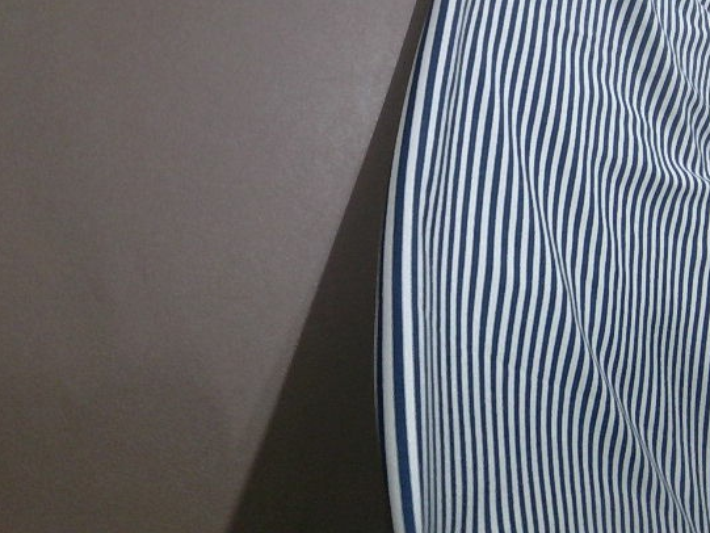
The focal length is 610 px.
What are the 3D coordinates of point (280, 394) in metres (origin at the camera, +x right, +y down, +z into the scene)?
(-0.024, 0.041, 0.195)

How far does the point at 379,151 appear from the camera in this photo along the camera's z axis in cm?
23.1

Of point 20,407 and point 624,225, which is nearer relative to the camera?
point 20,407

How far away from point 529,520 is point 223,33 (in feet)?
0.695

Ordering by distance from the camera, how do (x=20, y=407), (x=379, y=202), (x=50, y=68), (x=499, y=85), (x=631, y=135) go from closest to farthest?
(x=20, y=407), (x=50, y=68), (x=379, y=202), (x=499, y=85), (x=631, y=135)

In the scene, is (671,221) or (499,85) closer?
(499,85)

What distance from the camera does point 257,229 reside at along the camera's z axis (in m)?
0.203

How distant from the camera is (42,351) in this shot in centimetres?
16.6

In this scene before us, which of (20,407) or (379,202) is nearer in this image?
(20,407)

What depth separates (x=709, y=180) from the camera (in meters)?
0.303

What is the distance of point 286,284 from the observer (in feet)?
0.668

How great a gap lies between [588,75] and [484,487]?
0.622 feet

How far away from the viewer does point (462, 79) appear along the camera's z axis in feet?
0.828

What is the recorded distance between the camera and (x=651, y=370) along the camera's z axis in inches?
10.77

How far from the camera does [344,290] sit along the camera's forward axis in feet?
0.698

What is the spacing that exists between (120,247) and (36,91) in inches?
1.97

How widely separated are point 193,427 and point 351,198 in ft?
0.310

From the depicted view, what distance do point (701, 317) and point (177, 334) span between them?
0.243 m

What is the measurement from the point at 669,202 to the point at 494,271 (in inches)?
4.42

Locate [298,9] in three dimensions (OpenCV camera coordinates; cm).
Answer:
(-2.1, -9.4, 22.7)

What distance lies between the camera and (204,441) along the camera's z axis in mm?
182

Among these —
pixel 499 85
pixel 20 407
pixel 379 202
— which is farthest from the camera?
pixel 499 85

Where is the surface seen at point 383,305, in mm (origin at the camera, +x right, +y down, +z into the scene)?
(9, 12, 181)
